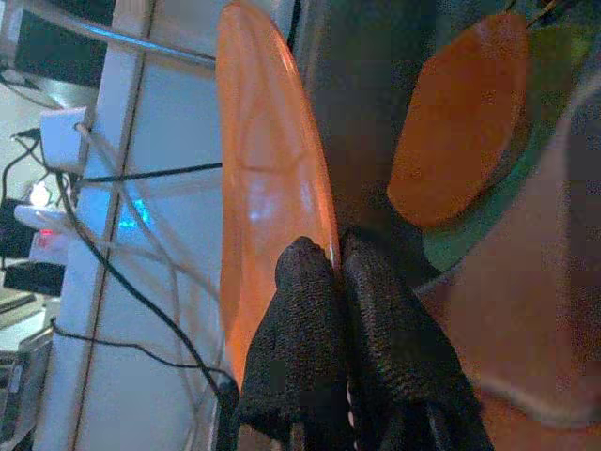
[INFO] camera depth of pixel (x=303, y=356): 6.1 centimeters.
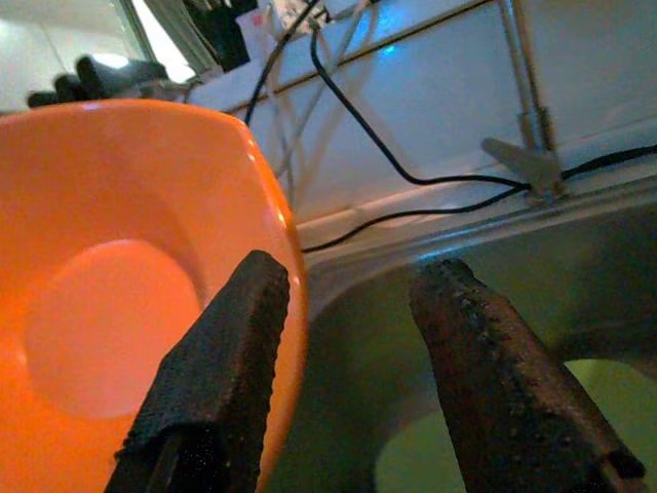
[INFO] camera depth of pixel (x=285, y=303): 9.5 centimeters.
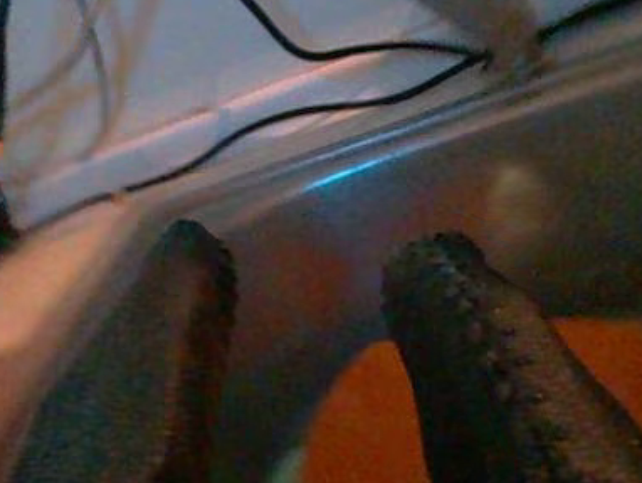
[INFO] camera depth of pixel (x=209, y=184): 46.4 centimeters.
